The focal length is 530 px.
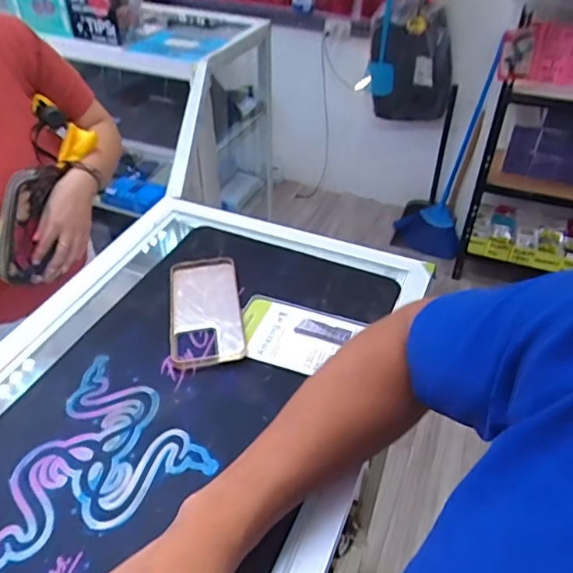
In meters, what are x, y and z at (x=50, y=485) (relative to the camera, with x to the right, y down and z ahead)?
(-0.200, 0.169, 0.451)

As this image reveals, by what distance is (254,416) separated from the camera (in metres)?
0.509

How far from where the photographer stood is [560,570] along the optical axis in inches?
7.83

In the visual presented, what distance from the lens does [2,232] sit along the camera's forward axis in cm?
78.1

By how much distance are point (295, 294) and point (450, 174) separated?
215.7cm

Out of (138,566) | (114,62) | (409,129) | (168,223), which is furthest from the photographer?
(409,129)

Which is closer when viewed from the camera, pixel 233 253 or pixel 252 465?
pixel 252 465

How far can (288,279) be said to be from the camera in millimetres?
642

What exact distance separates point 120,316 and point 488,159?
188.1 centimetres

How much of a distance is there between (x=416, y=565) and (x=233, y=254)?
18.40 inches

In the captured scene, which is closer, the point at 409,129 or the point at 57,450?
the point at 57,450

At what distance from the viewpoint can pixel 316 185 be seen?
2798 mm

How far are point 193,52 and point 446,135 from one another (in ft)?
5.481

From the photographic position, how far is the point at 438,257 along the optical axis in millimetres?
2447

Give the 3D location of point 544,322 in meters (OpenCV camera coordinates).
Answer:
(0.136, 0.019, 0.279)

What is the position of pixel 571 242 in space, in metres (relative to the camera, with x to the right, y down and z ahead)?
(1.101, -0.170, 2.049)

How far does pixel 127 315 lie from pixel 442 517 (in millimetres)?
437

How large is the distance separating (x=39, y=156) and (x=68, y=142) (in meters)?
0.052

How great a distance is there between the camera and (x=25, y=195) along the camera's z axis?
789 mm

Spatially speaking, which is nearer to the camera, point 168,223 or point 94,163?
point 168,223

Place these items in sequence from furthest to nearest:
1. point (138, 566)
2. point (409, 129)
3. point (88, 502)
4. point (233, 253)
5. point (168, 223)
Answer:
1. point (409, 129)
2. point (168, 223)
3. point (233, 253)
4. point (88, 502)
5. point (138, 566)

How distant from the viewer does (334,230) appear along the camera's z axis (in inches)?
115.72

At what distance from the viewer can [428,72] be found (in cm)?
206.3
